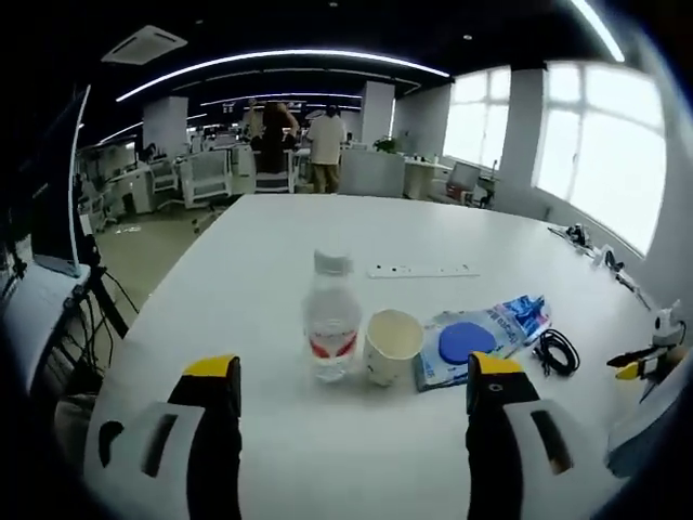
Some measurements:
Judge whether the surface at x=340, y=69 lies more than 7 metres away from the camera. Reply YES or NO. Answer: NO
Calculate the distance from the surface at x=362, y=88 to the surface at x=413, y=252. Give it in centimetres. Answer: I'd say 632.6 centimetres.
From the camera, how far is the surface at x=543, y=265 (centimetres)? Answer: It's about 58.1 centimetres away.
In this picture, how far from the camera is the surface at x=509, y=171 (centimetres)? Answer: Its depth is about 237.7 centimetres.
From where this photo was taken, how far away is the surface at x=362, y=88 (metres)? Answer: Roughly 4.947 metres from the viewpoint.
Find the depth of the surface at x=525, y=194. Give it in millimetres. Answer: Somewhere near 2161 millimetres.
